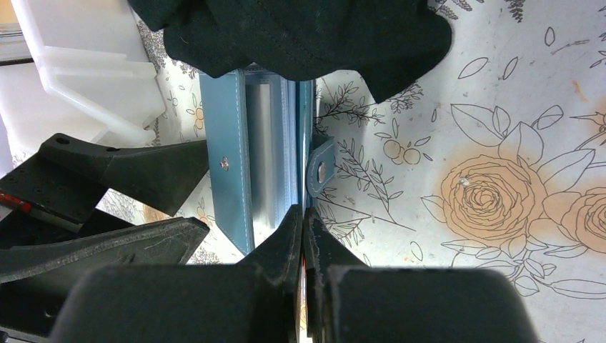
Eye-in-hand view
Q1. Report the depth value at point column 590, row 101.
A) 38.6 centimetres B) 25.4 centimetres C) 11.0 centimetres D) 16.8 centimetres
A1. C) 11.0 centimetres

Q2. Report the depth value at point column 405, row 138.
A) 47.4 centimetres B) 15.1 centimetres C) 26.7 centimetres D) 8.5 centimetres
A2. B) 15.1 centimetres

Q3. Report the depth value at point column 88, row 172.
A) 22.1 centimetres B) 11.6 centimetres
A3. A) 22.1 centimetres

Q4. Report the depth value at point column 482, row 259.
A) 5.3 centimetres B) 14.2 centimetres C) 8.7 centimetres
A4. B) 14.2 centimetres

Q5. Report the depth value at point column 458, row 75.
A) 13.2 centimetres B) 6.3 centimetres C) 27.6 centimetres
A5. A) 13.2 centimetres

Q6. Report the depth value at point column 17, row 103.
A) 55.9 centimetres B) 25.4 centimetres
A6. B) 25.4 centimetres

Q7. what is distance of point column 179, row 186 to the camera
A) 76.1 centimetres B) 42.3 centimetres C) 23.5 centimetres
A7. C) 23.5 centimetres

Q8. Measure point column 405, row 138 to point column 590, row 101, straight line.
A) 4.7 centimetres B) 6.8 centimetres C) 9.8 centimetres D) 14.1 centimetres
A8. B) 6.8 centimetres

